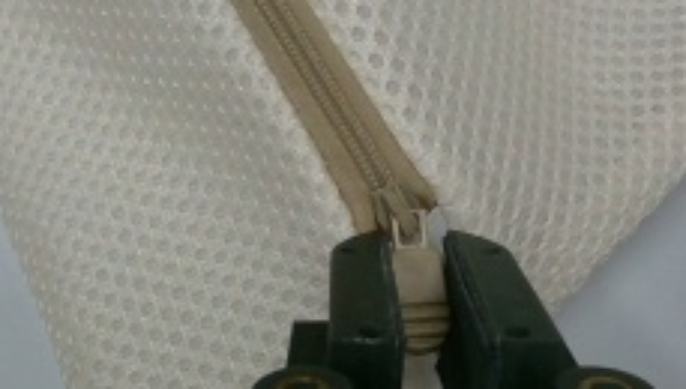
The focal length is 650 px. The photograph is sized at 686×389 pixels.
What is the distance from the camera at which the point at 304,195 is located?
101 millimetres

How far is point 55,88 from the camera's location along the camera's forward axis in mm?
129

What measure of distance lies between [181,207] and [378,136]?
3.7cm

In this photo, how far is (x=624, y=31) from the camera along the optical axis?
0.414ft

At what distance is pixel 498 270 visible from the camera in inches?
3.32

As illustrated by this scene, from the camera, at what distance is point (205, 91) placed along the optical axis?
0.112 meters

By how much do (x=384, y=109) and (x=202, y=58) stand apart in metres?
0.033

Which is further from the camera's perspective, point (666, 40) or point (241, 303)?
point (666, 40)

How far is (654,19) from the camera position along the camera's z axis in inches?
5.02

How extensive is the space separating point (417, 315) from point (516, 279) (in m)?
0.015

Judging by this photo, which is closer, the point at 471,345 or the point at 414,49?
the point at 471,345

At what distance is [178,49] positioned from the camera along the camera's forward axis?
0.114 meters

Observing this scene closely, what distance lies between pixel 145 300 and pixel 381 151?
50 millimetres

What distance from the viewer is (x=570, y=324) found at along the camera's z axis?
132mm

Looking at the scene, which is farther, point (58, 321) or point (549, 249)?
point (58, 321)

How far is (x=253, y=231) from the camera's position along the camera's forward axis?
106mm

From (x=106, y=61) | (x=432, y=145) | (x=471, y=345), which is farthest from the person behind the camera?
(x=106, y=61)

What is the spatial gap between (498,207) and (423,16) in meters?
0.033

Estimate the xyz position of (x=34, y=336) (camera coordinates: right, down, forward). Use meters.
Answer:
(-0.075, 0.035, 0.158)

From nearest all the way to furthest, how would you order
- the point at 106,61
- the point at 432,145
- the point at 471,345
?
1. the point at 471,345
2. the point at 432,145
3. the point at 106,61

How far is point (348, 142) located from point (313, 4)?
0.075 feet

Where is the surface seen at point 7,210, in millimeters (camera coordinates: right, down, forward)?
(-70, 4, 137)

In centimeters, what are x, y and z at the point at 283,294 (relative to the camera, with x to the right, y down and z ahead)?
(-0.9, 1.6, 10.2)
